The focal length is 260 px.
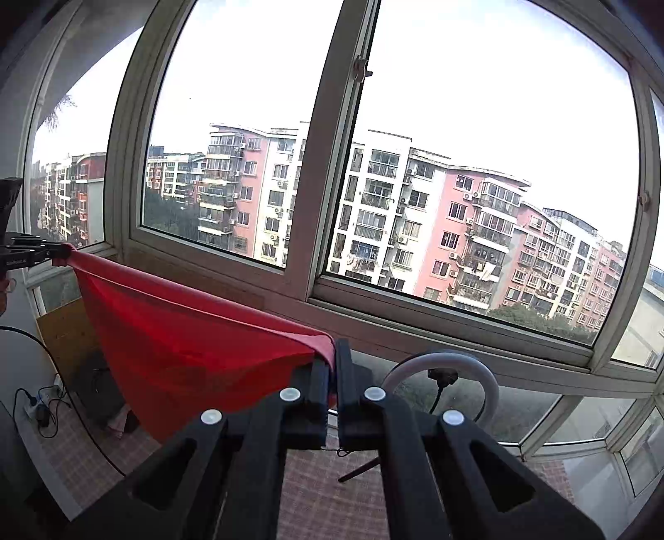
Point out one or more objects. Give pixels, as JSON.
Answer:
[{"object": "power strip", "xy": [31, 410]}, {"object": "ring light", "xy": [444, 374]}, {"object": "checked cloth", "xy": [332, 499]}]

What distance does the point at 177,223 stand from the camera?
0.676 meters

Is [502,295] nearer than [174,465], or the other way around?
[174,465]

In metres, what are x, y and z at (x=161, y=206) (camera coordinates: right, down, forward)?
(-0.561, -0.230, 0.674)

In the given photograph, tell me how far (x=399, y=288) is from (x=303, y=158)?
1.107 feet

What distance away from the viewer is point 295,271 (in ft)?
1.770

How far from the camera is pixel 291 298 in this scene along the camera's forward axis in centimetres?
56.3

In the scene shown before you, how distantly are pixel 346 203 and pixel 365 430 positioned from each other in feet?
1.606

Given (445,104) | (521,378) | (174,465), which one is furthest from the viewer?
(521,378)

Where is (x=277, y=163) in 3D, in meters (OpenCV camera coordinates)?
(-0.128, -0.257, 0.529)

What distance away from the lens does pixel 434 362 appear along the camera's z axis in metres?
0.451

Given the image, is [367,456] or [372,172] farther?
[367,456]

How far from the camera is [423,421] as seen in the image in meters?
0.069

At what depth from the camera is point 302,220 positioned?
502 millimetres

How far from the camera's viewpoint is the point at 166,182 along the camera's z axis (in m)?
0.640

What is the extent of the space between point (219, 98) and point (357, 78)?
0.380 m

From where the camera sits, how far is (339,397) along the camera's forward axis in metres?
0.082

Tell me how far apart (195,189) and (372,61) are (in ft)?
1.852
